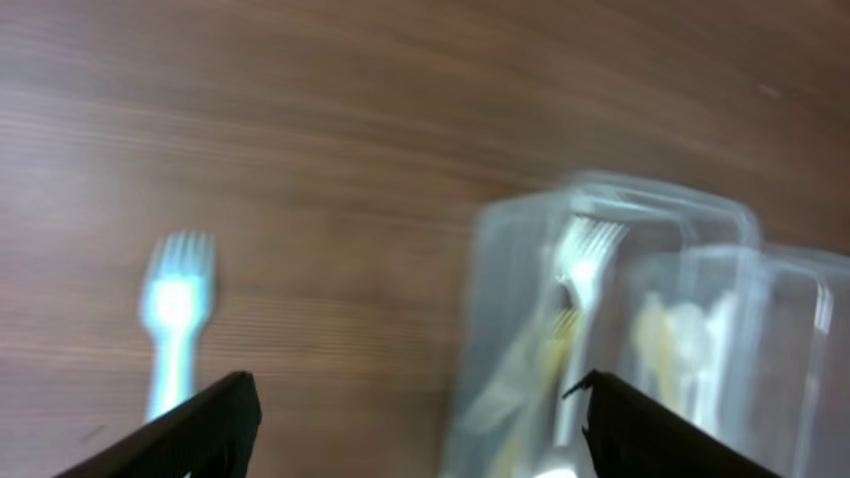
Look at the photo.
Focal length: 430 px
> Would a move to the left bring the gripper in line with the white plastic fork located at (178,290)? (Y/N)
Y
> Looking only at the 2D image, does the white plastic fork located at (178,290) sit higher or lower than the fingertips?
In the 2D image, the white plastic fork located at (178,290) appears higher than the fingertips.
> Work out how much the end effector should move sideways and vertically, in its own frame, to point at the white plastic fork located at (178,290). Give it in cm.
Move 13.3 centimetres left and 5.4 centimetres down.
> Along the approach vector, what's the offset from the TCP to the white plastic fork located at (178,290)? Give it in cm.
Looks like 12.5 centimetres.
